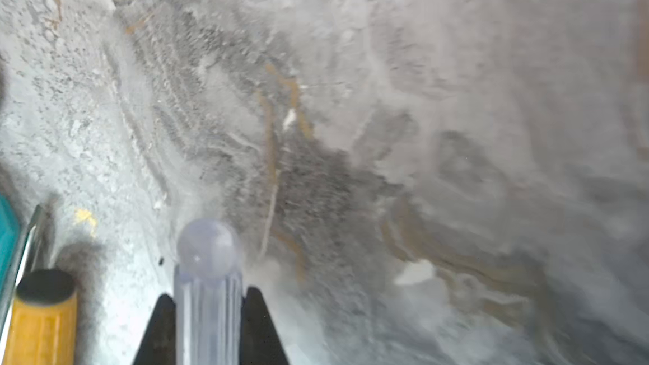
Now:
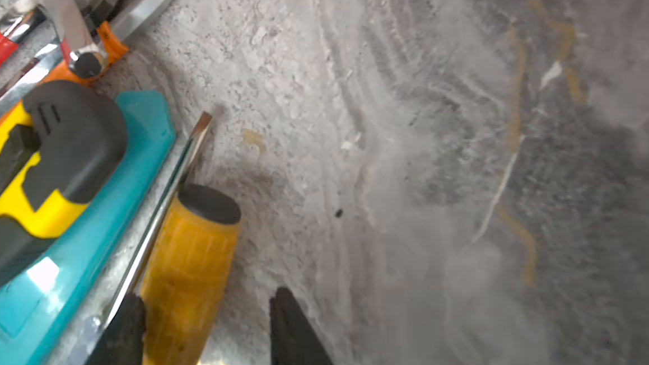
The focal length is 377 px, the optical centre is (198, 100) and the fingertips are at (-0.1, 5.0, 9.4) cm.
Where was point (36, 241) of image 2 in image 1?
out of view
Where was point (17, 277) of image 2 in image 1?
out of view
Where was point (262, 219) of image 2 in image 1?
[103, 281]
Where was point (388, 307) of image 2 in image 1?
[209, 328]
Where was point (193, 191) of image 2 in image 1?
[29, 281]
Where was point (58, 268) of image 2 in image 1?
out of view
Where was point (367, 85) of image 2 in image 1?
[164, 153]
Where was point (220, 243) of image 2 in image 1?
[53, 322]
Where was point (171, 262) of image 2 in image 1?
[16, 348]
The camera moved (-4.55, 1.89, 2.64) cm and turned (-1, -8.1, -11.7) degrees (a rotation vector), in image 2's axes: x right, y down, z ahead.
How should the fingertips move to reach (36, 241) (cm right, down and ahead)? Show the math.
Match in image 1: out of view, so can't triangulate
Depth ≈ 9.9 cm
Right of the camera ≈ -4.3 cm
Down from the camera ≈ 3.5 cm
From the fingertips = (right, down, depth) − fingertips = (-4.3, 3.5, 9.9) − (-0.1, 5.0, 9.4) = (-4.2, -1.5, 0.5) cm
Between the fingers? maybe
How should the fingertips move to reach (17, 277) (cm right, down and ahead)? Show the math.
Match in image 1: out of view, so can't triangulate
Depth ≈ 11.8 cm
Right of the camera ≈ -5.6 cm
Down from the camera ≈ 5.2 cm
From the fingertips = (right, down, depth) − fingertips = (-5.6, 5.2, 11.8) − (-0.1, 5.0, 9.4) = (-5.5, 0.2, 2.4) cm
Between the fingers? no
